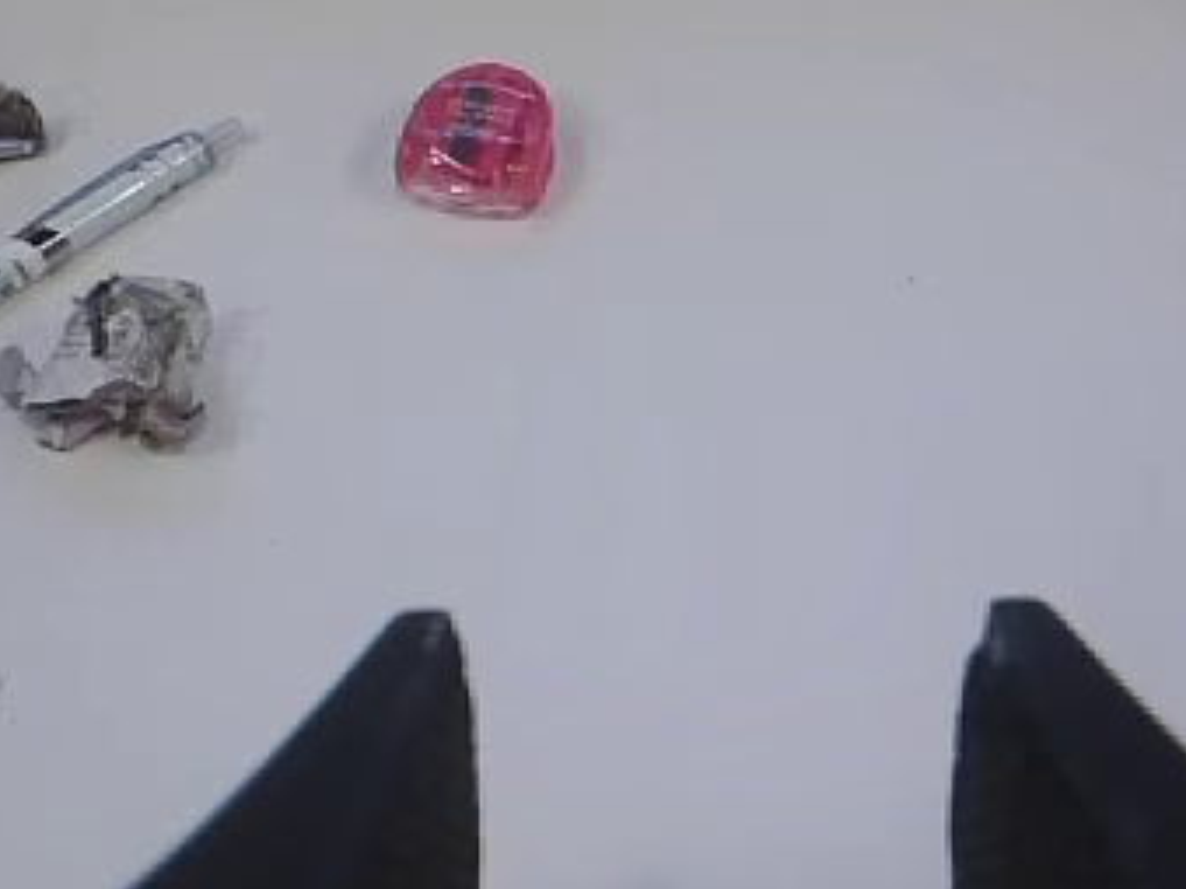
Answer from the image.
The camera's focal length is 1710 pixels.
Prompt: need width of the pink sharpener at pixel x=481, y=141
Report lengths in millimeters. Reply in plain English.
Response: Side to side, the width of the pink sharpener at pixel x=481, y=141 is about 39 millimeters.

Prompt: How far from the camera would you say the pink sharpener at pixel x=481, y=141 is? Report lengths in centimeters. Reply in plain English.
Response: In this image, the depth of the pink sharpener at pixel x=481, y=141 is roughly 43.0 centimeters.

